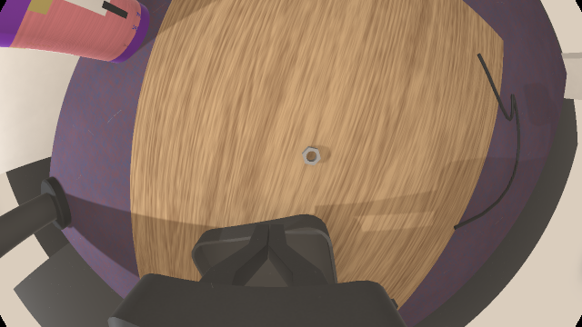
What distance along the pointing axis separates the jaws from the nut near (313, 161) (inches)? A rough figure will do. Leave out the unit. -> 1
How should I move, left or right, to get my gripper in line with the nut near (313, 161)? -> right
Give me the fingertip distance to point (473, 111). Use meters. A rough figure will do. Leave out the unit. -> 0.23
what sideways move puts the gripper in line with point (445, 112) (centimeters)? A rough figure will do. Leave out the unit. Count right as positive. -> +16
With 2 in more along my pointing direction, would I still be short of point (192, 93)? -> No
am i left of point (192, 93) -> No
